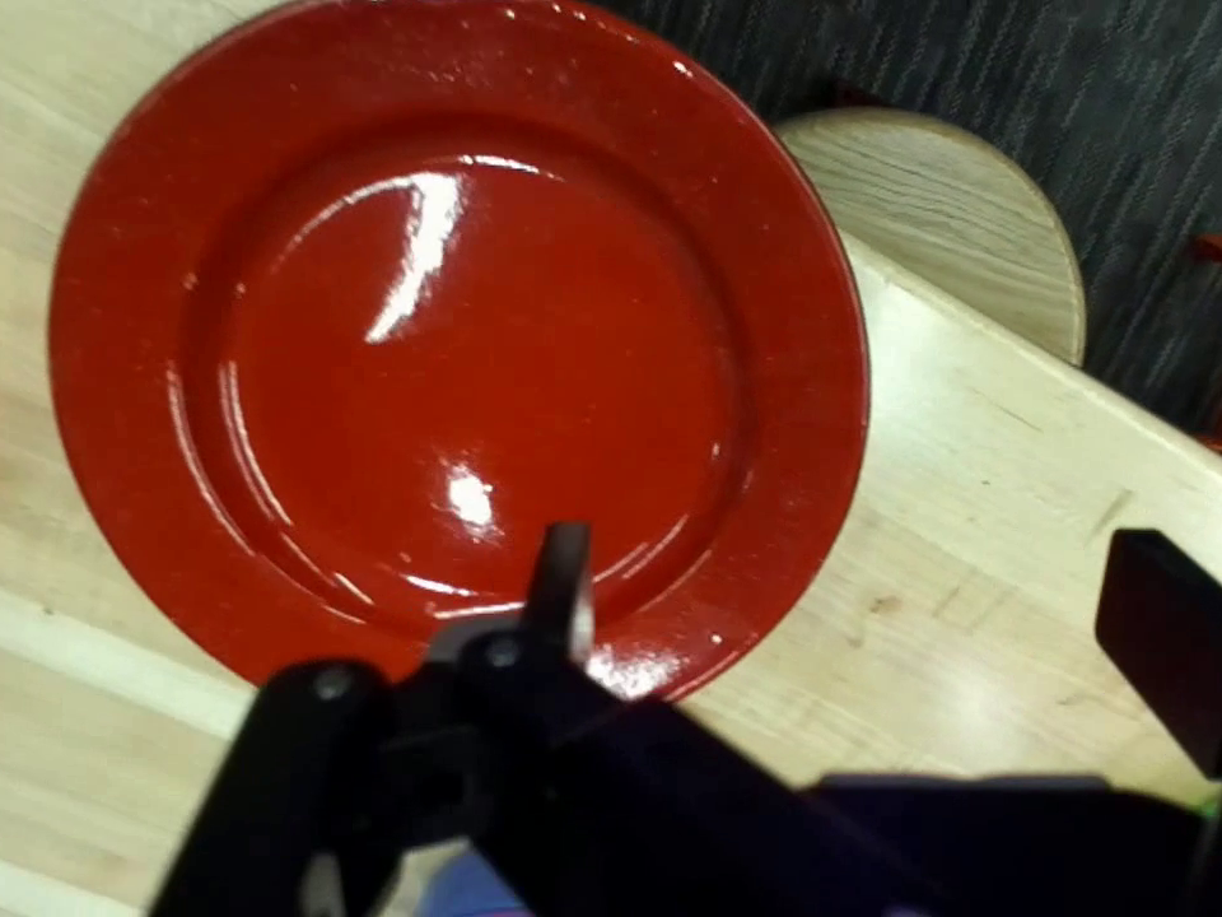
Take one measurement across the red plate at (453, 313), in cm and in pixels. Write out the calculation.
Actual size ≈ 25.5 cm
Opposite edges: (50, 330), (864, 355)
Apparent size = √((864 − 50)² + (355 − 330)²) = 814 px
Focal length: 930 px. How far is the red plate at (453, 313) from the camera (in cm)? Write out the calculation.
Distance from the camera = focal length × actual size / apparent size = 930 × 25.5 / 814 = 29.1 cm
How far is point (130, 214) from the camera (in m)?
0.281
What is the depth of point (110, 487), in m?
0.309
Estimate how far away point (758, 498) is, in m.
0.318
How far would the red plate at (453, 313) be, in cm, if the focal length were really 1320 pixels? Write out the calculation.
Distance from the camera = focal length × actual size / apparent size = 1320 × 25.5 / 814 = 41.4 cm
